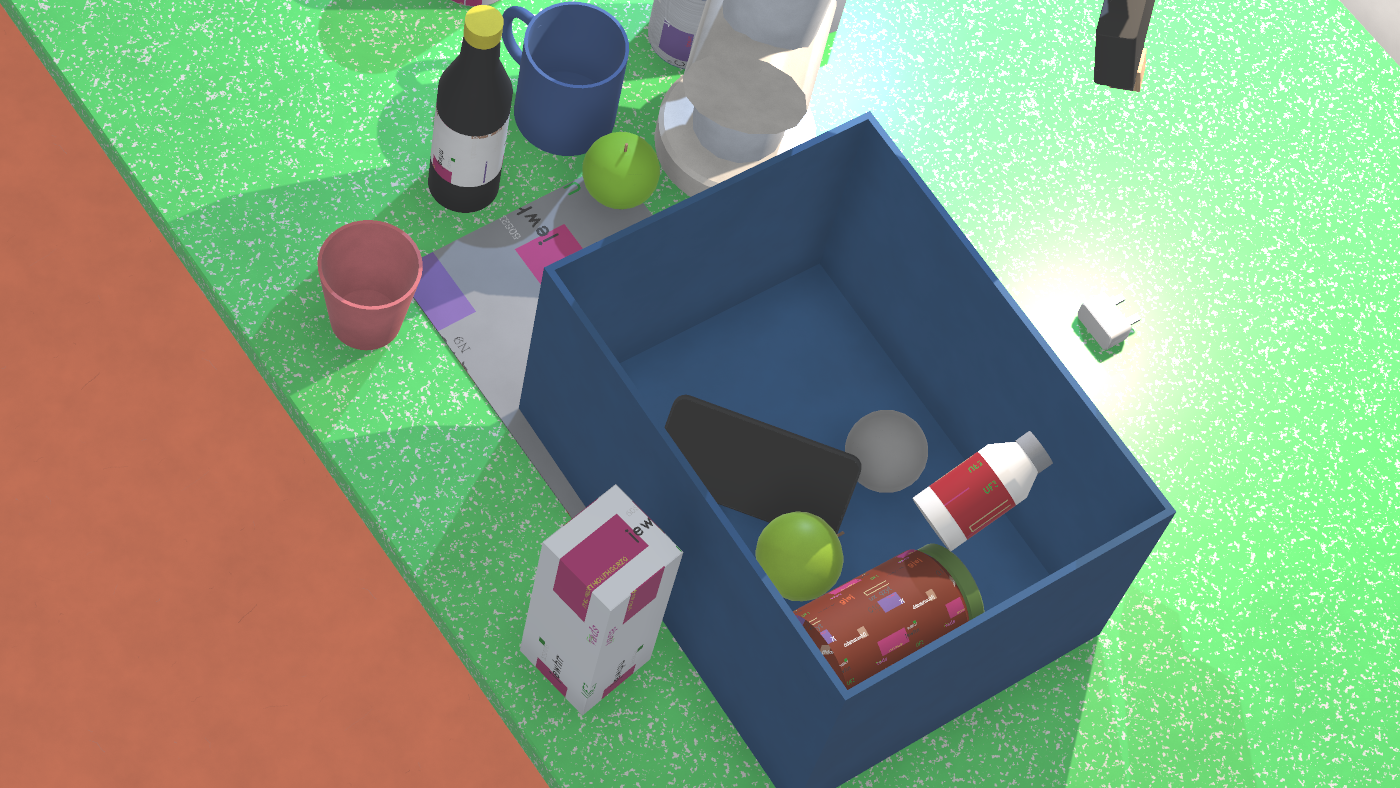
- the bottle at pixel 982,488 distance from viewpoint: 2.17 meters
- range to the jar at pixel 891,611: 2.15 meters
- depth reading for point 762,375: 2.41 meters
